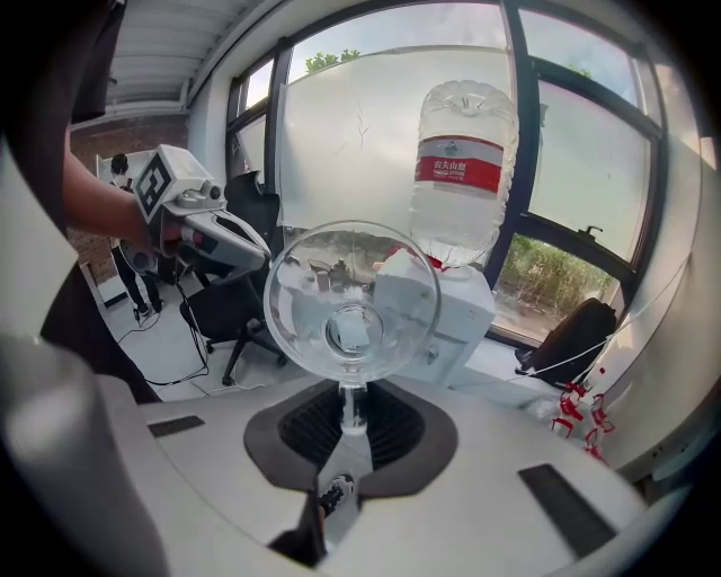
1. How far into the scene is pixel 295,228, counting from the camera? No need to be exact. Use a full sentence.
From where the picture was taken, pixel 295,228 is about 57in away.
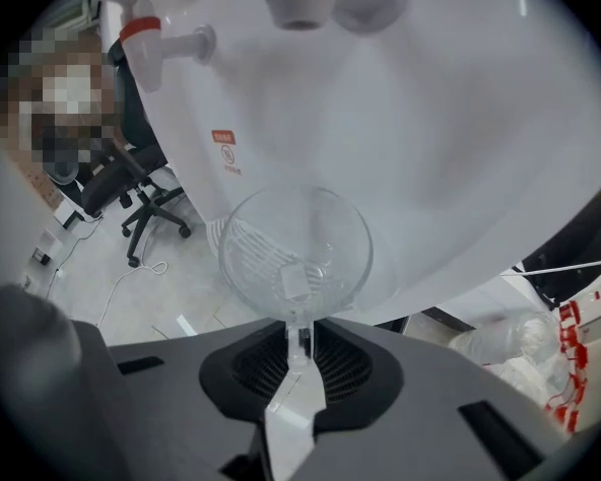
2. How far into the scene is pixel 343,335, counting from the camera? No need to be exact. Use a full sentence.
From where the picture was taken, pixel 343,335 is about 3in away.
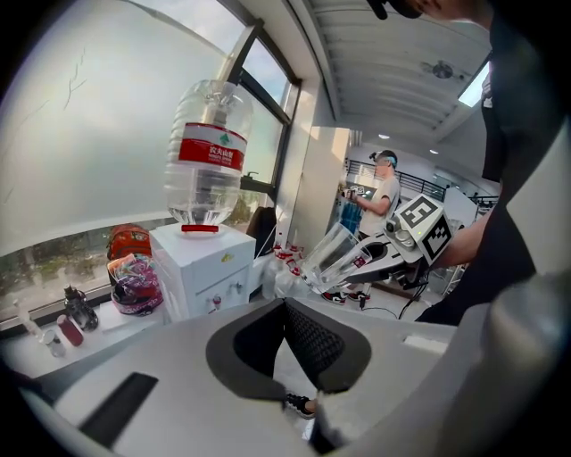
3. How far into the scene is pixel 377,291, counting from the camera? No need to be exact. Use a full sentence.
From where the picture was taken, pixel 377,291 is about 64in away.
